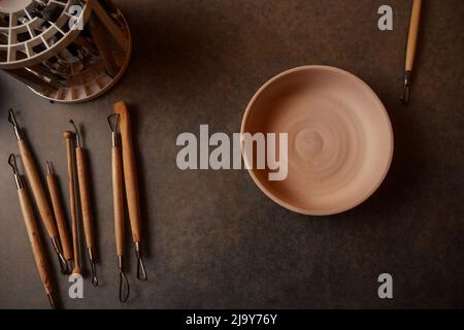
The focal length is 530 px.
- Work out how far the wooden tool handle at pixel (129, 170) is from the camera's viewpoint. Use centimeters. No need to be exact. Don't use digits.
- fifty-eight centimetres
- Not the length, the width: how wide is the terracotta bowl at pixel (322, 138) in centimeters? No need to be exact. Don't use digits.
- sixteen centimetres
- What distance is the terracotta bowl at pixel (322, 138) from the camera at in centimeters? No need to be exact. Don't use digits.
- fifty-eight centimetres
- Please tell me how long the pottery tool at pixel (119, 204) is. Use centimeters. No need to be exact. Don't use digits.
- twenty centimetres
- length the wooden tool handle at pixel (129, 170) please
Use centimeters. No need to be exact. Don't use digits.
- fifteen centimetres
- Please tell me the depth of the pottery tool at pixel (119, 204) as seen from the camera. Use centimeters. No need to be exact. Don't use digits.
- fifty-eight centimetres
